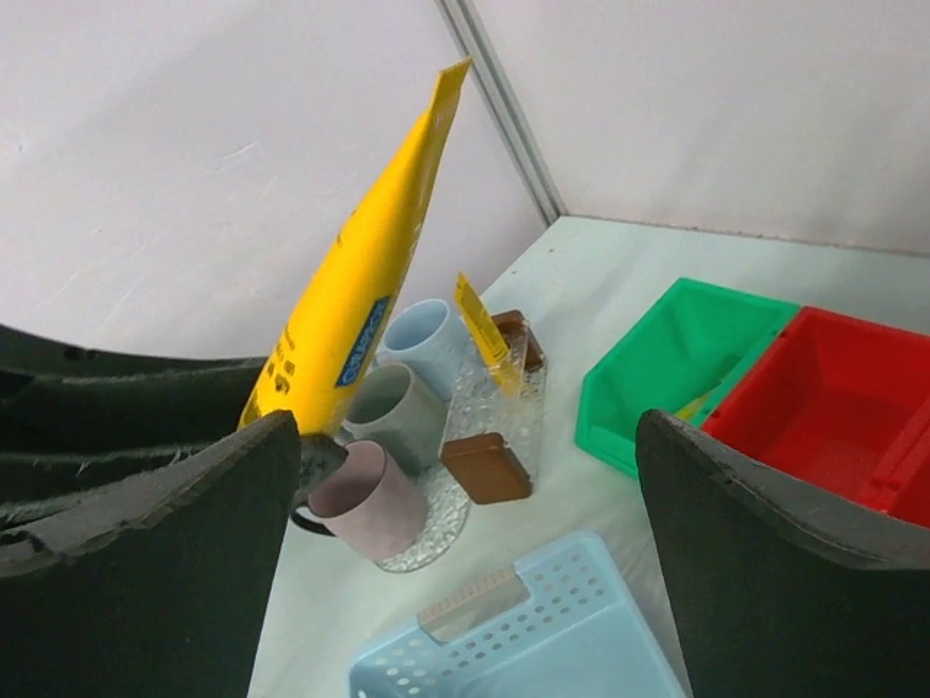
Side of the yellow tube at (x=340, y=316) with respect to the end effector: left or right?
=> left
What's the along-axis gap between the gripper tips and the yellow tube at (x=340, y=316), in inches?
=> about 0.9 in
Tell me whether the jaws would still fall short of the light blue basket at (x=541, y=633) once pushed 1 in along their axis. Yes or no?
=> yes
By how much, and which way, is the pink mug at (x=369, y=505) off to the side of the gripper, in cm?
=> left: 8.6 cm
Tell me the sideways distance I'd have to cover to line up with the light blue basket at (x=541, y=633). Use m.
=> right: 0.057 m
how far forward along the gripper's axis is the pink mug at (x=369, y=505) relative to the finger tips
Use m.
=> about 0.165 m
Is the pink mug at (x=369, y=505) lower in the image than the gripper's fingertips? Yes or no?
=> yes
